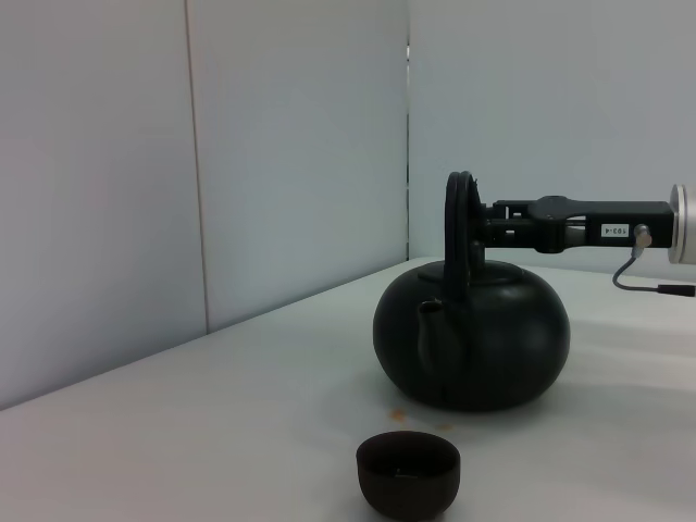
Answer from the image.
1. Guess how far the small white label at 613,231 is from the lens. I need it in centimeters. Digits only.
42.3
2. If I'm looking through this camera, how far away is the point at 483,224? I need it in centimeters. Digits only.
44.4
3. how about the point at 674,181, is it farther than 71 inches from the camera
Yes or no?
No
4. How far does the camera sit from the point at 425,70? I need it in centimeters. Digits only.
90.8
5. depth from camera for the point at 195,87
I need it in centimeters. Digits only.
59.6
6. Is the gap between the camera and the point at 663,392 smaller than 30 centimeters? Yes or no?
No
